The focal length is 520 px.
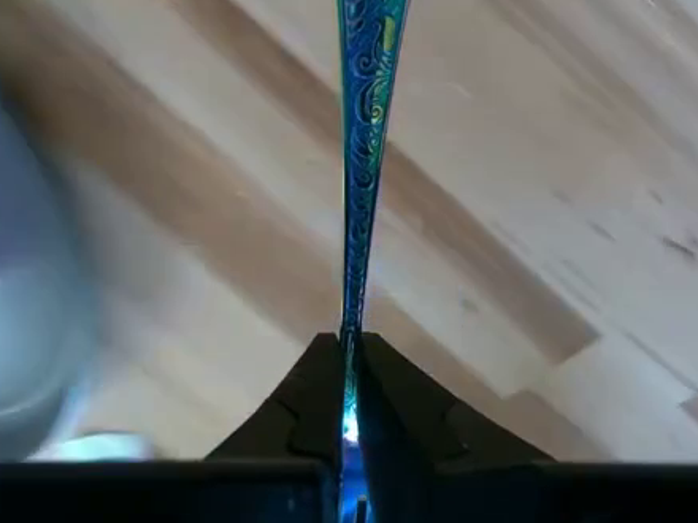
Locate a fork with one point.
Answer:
(362,156)

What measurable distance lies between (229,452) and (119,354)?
20.4cm

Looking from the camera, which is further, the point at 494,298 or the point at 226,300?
the point at 226,300

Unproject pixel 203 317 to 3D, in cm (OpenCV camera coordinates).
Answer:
(-6.4, 2.5, 22.1)

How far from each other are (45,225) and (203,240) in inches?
2.88

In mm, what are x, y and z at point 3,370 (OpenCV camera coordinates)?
(-183, 57, 256)

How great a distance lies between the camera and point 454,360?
20.8cm

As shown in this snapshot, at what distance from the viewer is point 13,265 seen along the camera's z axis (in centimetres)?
22.6

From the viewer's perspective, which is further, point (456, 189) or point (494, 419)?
point (494, 419)

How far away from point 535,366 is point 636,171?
0.079m

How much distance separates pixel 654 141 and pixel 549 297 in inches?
2.36

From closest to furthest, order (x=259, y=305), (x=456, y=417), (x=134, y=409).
(x=456, y=417) → (x=259, y=305) → (x=134, y=409)

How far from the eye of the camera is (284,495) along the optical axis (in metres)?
0.035

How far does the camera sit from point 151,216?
205mm

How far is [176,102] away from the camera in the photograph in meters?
0.185

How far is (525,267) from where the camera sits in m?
0.187

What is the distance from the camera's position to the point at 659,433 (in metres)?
0.207

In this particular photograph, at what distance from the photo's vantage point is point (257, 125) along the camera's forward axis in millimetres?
183
